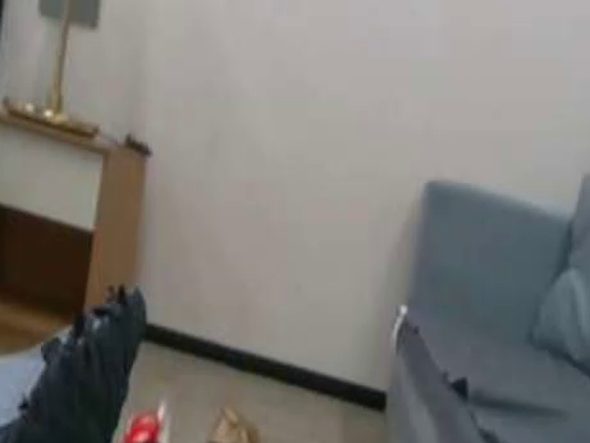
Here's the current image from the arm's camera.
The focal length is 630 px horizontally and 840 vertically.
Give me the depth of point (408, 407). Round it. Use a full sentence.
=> The camera is separated from point (408, 407) by 122 cm.
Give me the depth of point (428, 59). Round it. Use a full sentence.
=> The camera is separated from point (428, 59) by 193 cm.
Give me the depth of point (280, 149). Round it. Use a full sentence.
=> The camera is separated from point (280, 149) by 197 cm.
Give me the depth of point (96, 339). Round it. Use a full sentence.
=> The camera is separated from point (96, 339) by 10 cm.
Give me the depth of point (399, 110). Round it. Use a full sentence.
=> The camera is separated from point (399, 110) by 194 cm.
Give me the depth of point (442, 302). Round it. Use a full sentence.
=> The camera is separated from point (442, 302) by 177 cm.
